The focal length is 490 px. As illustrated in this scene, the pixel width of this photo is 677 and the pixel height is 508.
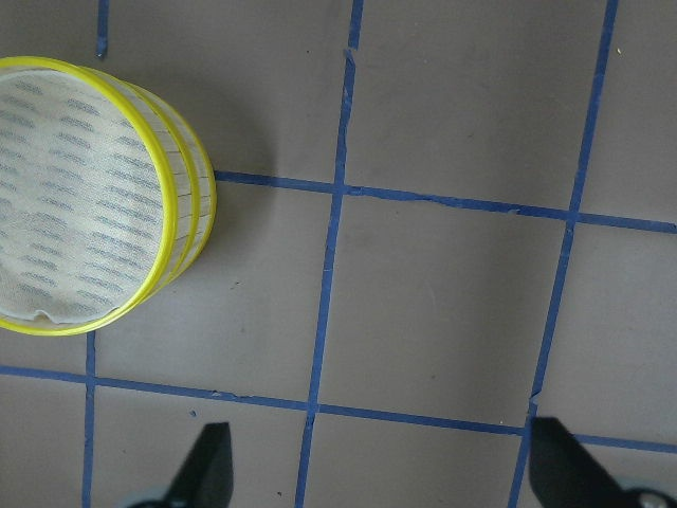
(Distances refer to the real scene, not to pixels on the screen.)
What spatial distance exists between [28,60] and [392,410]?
457 mm

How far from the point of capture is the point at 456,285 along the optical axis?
1.660 ft

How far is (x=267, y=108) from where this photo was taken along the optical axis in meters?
0.480

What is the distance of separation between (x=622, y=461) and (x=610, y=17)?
1.503ft

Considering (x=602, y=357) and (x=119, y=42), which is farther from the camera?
(x=602, y=357)

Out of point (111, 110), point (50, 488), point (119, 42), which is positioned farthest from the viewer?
point (50, 488)

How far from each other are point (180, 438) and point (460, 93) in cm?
47.0

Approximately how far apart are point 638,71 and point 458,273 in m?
0.254

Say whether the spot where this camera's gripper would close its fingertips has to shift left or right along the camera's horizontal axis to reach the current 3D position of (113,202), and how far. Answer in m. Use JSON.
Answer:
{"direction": "left", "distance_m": 0.202}

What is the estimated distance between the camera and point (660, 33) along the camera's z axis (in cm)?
45.6

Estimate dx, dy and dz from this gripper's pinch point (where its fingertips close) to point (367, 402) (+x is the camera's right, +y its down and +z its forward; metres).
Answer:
(0.017, 0.103, 0.372)

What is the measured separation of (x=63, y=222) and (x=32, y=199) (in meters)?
0.032

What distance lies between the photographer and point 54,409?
54.6cm

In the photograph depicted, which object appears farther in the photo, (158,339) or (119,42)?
(158,339)

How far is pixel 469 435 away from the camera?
1.755 feet

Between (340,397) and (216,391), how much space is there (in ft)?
0.443

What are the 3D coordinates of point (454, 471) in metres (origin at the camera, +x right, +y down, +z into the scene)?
(0.125, 0.240, 0.543)

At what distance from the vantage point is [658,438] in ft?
1.735

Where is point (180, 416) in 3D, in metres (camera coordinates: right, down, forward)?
(-0.177, 0.179, 0.542)

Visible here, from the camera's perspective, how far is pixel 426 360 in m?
0.522

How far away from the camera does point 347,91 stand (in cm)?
47.5

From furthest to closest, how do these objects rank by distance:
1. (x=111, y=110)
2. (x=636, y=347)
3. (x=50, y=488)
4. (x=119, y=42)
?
(x=50, y=488) > (x=636, y=347) > (x=119, y=42) > (x=111, y=110)

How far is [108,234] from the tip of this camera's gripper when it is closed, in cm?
33.9

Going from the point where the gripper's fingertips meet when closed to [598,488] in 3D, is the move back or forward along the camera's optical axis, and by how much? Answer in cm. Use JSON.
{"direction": "back", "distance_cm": 5.0}

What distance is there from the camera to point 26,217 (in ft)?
1.369

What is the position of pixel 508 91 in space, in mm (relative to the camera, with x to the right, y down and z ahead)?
(160, -155, 470)
